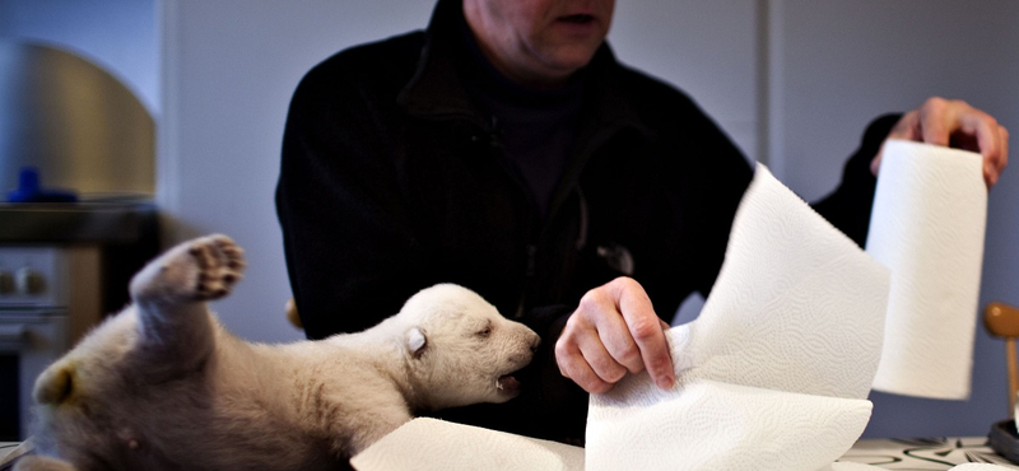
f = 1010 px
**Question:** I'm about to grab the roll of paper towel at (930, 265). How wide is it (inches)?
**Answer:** 4.0 in.

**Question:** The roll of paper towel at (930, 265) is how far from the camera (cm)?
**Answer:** 90.6 cm.

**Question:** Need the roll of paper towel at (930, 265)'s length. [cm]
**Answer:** 22.5 cm.

